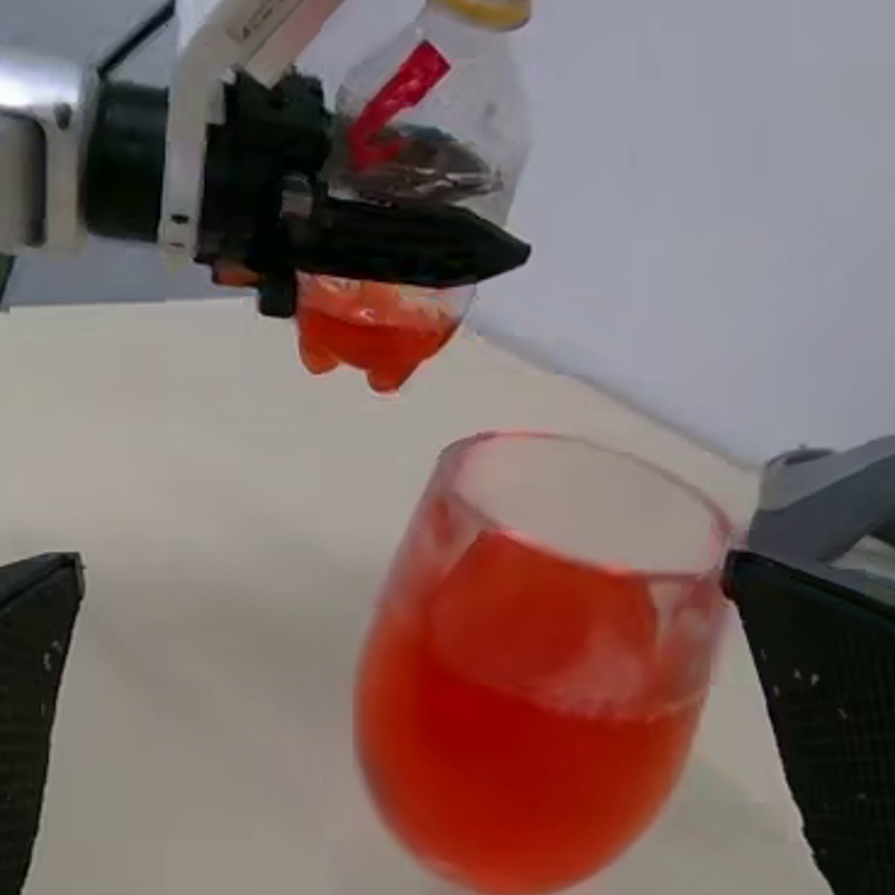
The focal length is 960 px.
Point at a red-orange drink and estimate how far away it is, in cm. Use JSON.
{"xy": [383, 331], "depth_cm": 31.5}
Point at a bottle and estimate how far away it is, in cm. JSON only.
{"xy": [448, 88], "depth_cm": 27.3}
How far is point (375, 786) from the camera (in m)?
0.21
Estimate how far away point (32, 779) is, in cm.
8.7
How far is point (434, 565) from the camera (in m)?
0.19
